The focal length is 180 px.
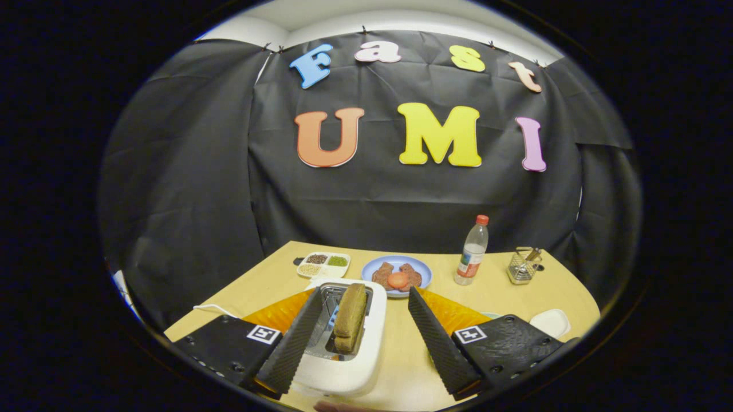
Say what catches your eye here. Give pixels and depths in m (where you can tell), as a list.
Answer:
- bottle [472,250]: 0.428 m
- divided dish [323,265]: 0.564 m
- toaster [350,348]
- worktop [492,292]: 0.395 m
- bread slice [350,316]
- blue plate [397,261]: 0.598 m

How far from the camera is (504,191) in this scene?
69.0 centimetres

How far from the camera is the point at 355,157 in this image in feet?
2.467

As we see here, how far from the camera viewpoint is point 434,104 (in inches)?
25.50

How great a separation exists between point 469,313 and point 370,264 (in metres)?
0.503

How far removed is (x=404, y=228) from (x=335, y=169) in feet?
1.368

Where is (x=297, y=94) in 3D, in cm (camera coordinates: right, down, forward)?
(-36.9, -65.2, 68.2)

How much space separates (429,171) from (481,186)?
253 millimetres

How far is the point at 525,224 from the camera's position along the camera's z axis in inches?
27.70

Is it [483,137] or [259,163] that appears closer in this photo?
[483,137]

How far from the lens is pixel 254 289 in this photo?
40.7 cm

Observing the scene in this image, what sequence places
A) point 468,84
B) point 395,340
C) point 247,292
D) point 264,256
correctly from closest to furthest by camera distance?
point 395,340 < point 247,292 < point 468,84 < point 264,256

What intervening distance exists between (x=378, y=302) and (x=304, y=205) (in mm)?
680

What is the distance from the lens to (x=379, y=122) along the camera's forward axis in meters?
0.704

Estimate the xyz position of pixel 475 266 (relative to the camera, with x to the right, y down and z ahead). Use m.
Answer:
(0.287, 0.184, 0.431)

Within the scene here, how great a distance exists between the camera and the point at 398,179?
2.488 feet

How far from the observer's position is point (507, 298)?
0.347 meters

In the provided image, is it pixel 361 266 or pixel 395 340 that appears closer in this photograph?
pixel 395 340
